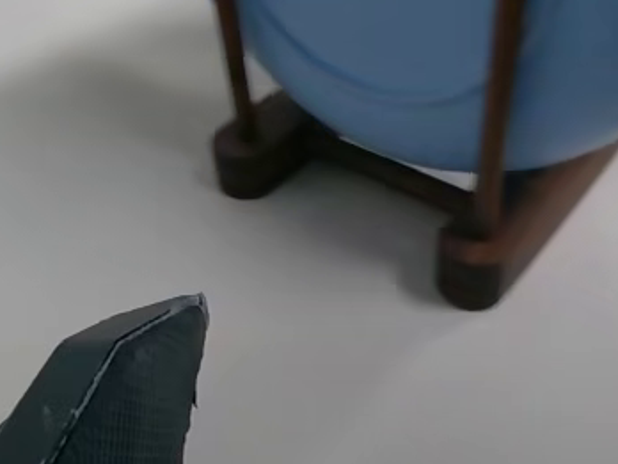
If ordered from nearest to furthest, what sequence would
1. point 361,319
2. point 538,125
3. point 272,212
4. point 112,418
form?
1. point 112,418
2. point 538,125
3. point 361,319
4. point 272,212

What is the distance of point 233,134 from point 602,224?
0.435 feet

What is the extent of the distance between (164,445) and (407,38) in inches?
5.27

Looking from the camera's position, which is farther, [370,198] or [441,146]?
[370,198]

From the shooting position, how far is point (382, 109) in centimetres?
20.9

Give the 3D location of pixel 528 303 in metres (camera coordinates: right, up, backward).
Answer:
(0.067, -0.022, -0.209)

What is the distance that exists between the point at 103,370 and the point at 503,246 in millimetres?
150

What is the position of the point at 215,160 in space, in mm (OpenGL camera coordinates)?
(-32, 25, -252)

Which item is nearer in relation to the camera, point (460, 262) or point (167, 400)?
point (167, 400)

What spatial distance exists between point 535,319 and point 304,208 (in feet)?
0.294

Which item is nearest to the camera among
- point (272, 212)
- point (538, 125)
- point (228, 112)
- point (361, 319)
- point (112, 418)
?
point (112, 418)

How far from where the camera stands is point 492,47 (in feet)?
0.535

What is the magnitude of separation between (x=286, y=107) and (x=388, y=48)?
0.077 m

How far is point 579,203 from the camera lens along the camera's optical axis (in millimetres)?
242

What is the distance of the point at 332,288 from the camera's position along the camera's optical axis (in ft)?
0.722

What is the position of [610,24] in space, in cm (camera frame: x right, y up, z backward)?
(6.7, 4.6, -15.1)

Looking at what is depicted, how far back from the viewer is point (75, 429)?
66mm

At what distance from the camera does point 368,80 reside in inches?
8.09

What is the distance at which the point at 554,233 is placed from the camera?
230 millimetres

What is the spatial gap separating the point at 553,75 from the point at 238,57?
0.106 m

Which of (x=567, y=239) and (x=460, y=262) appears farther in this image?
(x=567, y=239)

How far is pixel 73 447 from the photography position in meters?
0.065

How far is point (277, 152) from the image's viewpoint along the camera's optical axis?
0.826ft
